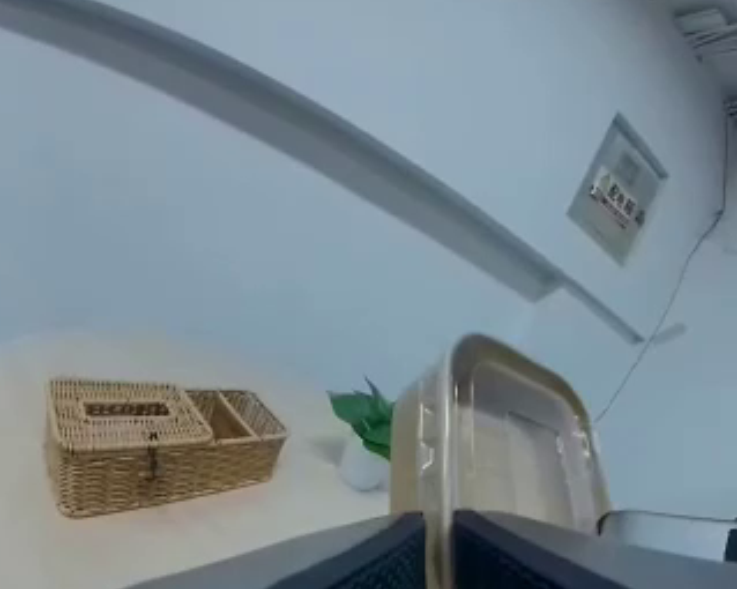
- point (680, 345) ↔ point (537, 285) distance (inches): 32.0
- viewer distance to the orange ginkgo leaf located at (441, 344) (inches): no orange ginkgo leaf in view
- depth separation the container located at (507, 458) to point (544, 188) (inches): 41.0
